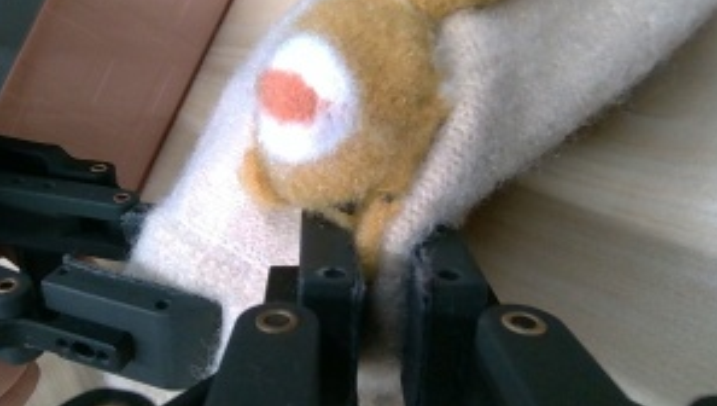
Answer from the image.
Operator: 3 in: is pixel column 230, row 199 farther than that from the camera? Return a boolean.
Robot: true
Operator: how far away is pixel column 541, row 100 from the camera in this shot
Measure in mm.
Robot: Approximately 92 mm.
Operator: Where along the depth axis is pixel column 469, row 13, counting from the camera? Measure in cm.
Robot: 8.5 cm.
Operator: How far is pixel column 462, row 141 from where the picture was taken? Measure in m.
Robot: I'd say 0.084 m.
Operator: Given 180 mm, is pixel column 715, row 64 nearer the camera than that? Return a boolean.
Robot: true
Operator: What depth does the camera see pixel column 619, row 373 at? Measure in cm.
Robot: Looks like 11.2 cm.
